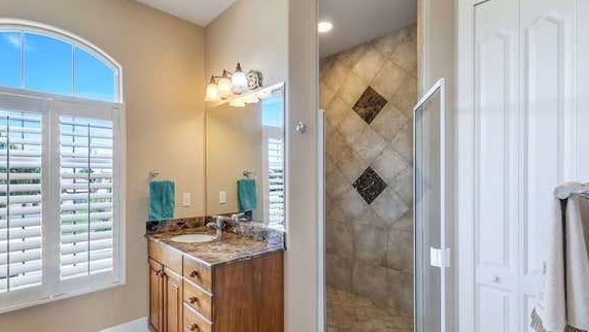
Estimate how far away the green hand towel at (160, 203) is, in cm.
246.5
